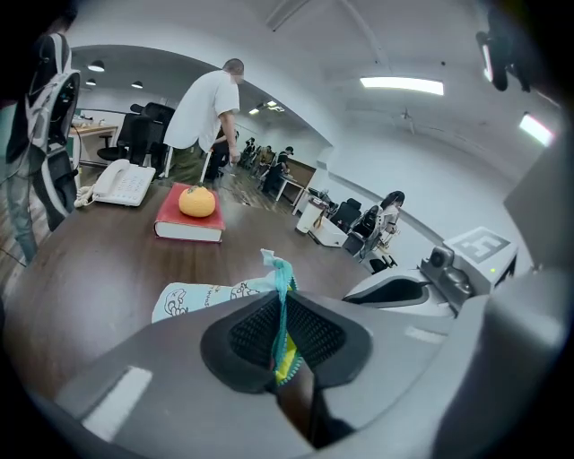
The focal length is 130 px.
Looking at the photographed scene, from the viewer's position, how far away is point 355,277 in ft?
1.821

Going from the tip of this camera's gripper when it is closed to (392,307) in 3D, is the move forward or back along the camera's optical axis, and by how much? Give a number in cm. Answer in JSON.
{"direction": "back", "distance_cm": 2.2}

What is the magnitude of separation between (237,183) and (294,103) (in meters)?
2.538

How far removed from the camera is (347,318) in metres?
0.063

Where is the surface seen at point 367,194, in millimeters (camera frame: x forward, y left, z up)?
(2685, -1866, 705)

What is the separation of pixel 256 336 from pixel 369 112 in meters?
4.090

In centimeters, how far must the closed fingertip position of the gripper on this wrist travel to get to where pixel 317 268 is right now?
40.2

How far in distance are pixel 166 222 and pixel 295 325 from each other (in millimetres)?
336

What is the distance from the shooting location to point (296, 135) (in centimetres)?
435.0

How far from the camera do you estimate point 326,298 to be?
0.092m

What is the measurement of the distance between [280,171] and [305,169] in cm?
79.6

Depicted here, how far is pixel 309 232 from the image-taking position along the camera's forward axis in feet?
2.478

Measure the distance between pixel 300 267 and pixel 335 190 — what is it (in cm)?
332.3

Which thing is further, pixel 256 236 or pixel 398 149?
pixel 398 149

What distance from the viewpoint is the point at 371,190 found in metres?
2.552

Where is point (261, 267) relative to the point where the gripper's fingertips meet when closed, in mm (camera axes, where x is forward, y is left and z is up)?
(247, 69, -59)

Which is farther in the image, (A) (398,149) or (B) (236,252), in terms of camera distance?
(A) (398,149)

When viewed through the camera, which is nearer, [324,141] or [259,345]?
[259,345]

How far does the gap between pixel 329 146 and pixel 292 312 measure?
13.516 feet

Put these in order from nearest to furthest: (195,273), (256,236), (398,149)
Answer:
(195,273), (256,236), (398,149)

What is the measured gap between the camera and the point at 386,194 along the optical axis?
7.599 ft

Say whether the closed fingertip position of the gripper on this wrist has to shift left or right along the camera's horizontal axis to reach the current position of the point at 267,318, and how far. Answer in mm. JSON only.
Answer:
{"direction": "left", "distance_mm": 20}

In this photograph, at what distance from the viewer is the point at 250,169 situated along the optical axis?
519.0 centimetres

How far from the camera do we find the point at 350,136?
2.942 m

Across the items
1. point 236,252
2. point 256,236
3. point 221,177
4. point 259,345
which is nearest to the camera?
point 259,345

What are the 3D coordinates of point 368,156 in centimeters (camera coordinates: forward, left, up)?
(260.9, -195.3, 162.2)

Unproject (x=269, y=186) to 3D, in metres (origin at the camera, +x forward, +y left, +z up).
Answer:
(4.084, 0.437, 1.236)
